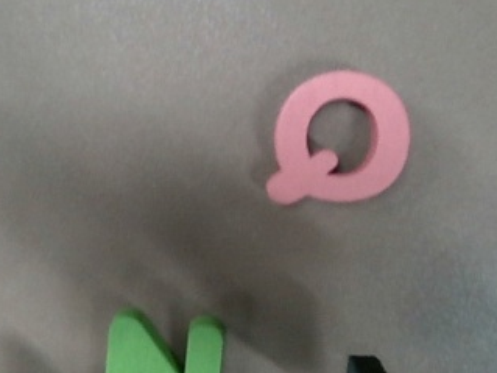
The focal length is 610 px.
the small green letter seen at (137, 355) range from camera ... 0.154 meters.
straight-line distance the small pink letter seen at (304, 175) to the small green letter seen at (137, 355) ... 0.062 meters.
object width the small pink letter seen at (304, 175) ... 0.033 meters.
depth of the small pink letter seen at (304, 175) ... 0.150 meters.
